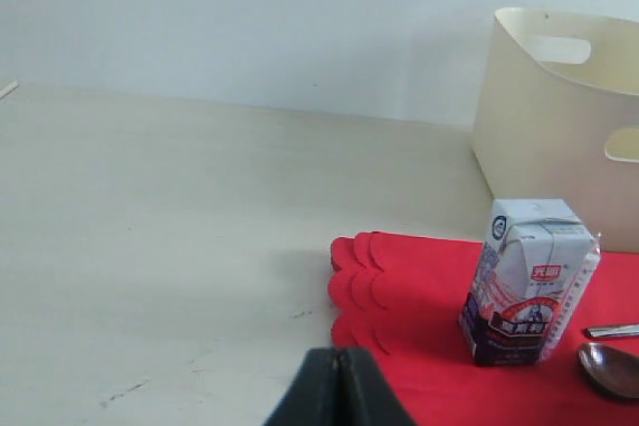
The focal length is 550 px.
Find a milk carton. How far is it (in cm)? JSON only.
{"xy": [539, 259], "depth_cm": 29.5}
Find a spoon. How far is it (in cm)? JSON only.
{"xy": [628, 377], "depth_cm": 34.8}
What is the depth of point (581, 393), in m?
0.340
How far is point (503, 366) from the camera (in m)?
0.351
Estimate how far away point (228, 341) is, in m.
0.362
